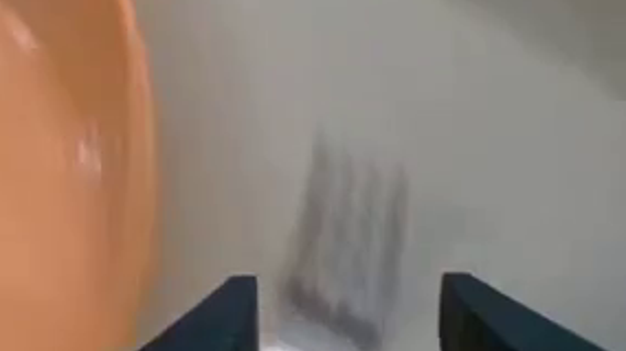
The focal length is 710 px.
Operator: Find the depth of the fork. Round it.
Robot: approximately 0.18 m
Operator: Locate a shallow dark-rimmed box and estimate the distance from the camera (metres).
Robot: shallow dark-rimmed box not found
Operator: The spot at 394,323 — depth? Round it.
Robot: approximately 0.17 m
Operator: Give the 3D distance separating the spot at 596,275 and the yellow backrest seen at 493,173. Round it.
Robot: not in this picture
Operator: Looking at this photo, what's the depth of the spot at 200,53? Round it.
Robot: approximately 0.20 m
